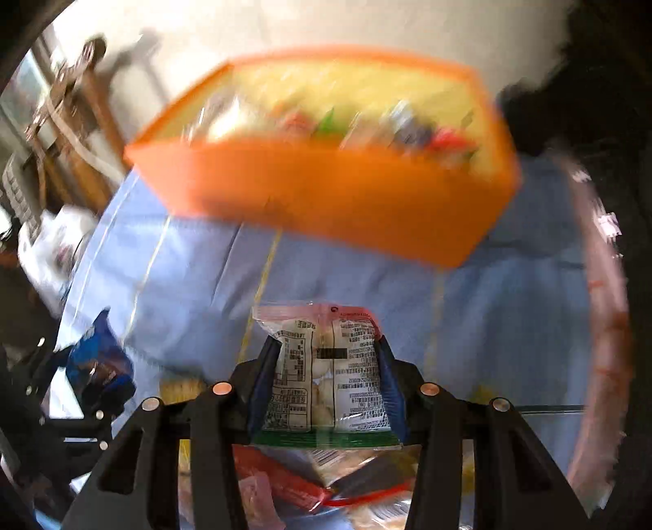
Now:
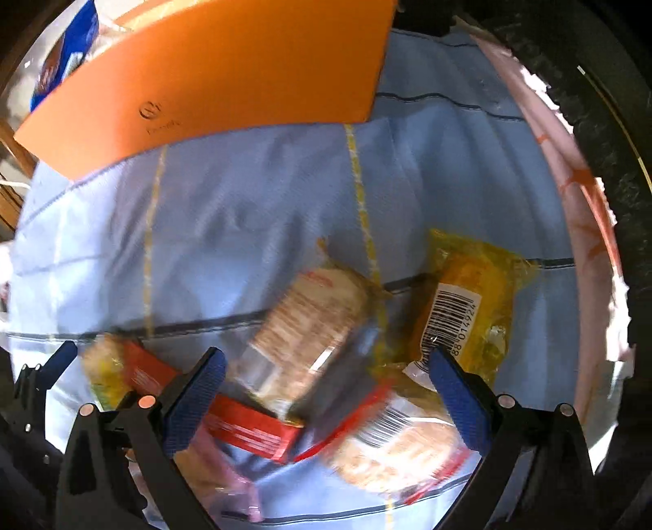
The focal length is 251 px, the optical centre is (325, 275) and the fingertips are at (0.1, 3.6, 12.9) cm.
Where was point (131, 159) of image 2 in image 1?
[243, 227]
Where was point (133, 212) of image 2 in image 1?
[240, 285]
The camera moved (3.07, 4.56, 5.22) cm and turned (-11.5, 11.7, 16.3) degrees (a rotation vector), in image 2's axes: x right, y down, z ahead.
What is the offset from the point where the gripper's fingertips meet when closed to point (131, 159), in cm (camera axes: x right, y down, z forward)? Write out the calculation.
Same point in image 1: (243, 227)
Lens distortion: too large to triangulate
Estimated depth ≈ 16.0 cm
Right of the camera ≈ -17.8 cm
Down from the camera ≈ -10.7 cm
Offset = (right, down, depth) - fingertips = (-17.8, -10.7, 16.0) - (0.1, 3.6, 12.9) = (-17.9, -14.3, 3.1) cm
Between the fingers? no
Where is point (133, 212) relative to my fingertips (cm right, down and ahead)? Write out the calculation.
Same point in image 1: (240, 285)
Lens distortion: too large to triangulate
Estimated depth ≈ 15.6 cm
Right of the camera ≈ -15.7 cm
Down from the camera ≈ -5.2 cm
Offset = (right, down, depth) - fingertips = (-15.7, -5.2, 15.6) - (0.1, 3.6, 12.9) = (-15.8, -8.8, 2.7) cm
Between the fingers? no
